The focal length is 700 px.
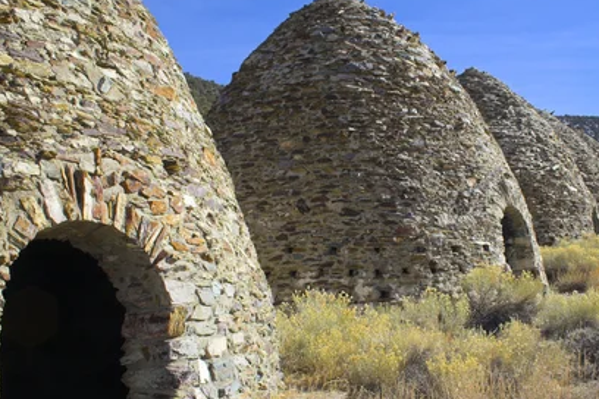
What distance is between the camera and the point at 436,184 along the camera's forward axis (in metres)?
9.47

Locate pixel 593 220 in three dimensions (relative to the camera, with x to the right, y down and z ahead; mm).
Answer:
(8405, 595, 19337)

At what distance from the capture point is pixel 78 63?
190 inches

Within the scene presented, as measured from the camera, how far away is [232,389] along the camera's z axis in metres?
5.18

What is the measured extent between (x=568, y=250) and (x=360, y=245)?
7.24 m

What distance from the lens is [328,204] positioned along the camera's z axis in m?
9.02

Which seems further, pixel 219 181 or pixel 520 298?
pixel 520 298

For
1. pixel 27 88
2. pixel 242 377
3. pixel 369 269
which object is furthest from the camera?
pixel 369 269

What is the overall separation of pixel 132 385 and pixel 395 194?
16.4 feet

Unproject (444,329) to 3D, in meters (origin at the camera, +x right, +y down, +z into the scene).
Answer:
(1.70, 1.53, 8.06)

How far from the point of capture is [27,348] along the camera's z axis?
695 centimetres

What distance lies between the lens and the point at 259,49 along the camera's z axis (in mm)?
10724

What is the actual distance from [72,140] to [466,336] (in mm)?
4915

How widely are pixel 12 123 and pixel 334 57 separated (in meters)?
6.14

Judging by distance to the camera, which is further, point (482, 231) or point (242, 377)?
point (482, 231)

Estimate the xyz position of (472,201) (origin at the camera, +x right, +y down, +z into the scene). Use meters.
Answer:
(2.47, 0.03, 9.84)

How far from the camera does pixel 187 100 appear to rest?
5962 mm

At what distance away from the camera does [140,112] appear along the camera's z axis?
5151 mm

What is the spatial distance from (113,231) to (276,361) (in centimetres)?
209

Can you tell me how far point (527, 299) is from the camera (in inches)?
371

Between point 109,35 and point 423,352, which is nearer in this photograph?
point 109,35

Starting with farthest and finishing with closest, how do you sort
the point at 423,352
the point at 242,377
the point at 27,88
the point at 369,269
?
the point at 369,269
the point at 423,352
the point at 242,377
the point at 27,88

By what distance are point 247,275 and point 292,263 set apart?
3.16 metres
